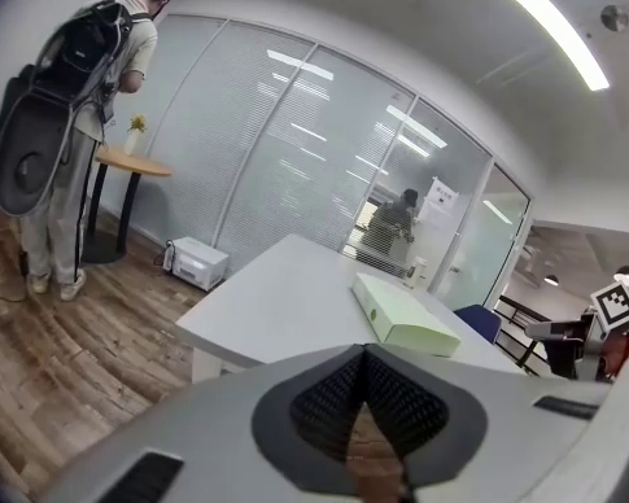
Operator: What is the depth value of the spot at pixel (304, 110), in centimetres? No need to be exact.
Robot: The camera is 145 centimetres from the spot at pixel (304, 110).
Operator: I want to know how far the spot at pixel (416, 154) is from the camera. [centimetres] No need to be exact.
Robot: It's 149 centimetres away.
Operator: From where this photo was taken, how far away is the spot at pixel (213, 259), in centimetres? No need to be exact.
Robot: Depth: 153 centimetres.
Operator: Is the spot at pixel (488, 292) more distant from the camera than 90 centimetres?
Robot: Yes
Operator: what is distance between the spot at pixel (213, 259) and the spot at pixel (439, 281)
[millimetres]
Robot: My estimate is 2092 millimetres.
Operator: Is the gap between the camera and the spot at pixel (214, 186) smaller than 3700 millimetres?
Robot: Yes
